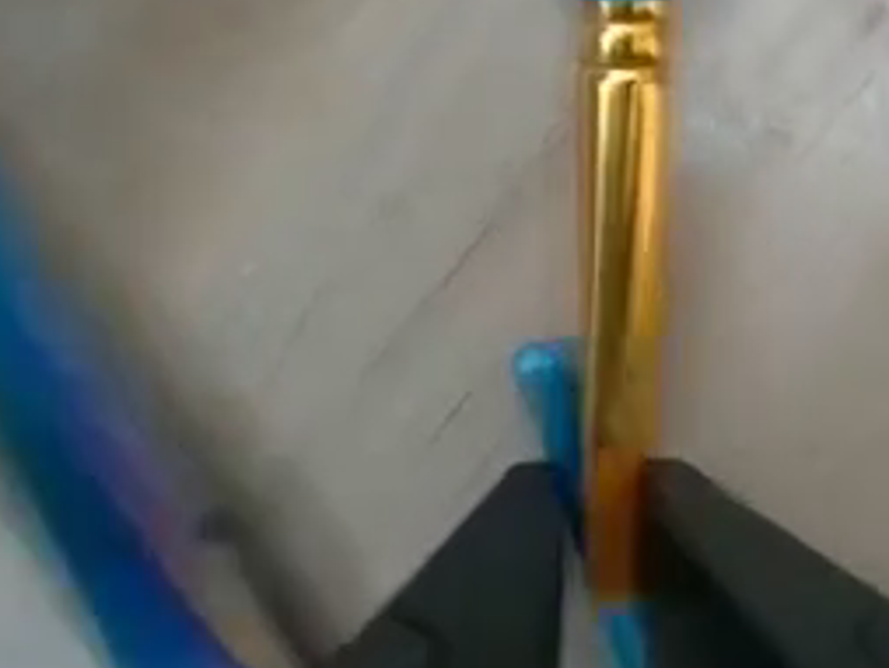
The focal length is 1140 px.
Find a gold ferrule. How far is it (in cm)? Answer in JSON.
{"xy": [631, 26], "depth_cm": 9.1}
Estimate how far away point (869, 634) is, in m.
0.07
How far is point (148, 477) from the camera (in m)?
0.10
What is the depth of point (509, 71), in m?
0.09
